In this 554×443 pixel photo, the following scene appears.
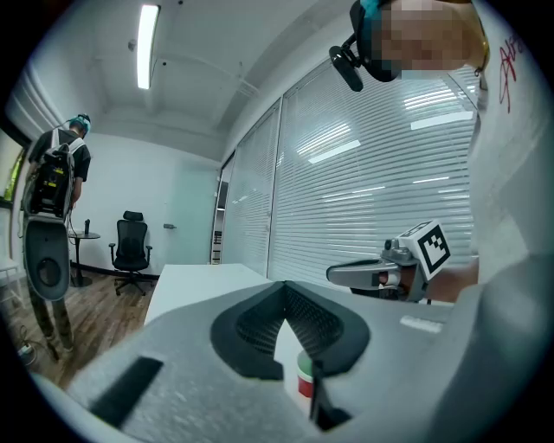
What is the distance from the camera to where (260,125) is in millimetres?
1384

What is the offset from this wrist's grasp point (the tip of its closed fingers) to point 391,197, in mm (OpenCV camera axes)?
(389, -133, 282)

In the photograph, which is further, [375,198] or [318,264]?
[318,264]

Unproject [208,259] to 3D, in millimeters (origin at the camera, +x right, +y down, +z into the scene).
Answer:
(-1544, 826, 2429)

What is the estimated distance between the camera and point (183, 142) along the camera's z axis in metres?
2.175

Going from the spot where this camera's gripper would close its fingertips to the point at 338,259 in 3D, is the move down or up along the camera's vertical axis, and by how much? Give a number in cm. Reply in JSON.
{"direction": "down", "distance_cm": 11.7}

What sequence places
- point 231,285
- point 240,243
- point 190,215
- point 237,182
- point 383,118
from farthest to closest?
point 190,215, point 237,182, point 240,243, point 231,285, point 383,118

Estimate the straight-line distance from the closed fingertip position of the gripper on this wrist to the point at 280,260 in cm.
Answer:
70.3

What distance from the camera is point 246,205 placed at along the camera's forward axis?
1.257m

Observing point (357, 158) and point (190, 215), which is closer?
point (357, 158)

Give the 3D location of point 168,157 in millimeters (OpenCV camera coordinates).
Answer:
(-2305, -1244, 1986)

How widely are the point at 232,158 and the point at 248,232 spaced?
5.942 ft

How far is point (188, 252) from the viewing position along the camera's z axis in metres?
2.190

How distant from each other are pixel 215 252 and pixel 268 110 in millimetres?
2655

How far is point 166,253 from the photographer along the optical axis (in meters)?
1.927

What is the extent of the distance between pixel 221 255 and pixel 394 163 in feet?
6.490

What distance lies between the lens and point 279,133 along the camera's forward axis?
98.1 centimetres

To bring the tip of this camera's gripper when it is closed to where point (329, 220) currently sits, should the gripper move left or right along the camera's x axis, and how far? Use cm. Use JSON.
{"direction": "right", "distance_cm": 20.7}

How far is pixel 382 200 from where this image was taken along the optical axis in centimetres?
41.8

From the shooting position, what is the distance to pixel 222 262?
63.26 inches

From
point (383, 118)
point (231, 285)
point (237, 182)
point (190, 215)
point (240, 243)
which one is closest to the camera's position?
point (383, 118)

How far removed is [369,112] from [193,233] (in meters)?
2.964

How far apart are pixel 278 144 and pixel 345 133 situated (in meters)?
0.572

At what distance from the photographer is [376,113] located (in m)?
0.429

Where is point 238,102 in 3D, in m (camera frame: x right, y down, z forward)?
(-0.942, -2.495, 2.145)

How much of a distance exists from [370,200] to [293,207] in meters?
0.419

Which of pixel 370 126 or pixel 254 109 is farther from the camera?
pixel 254 109
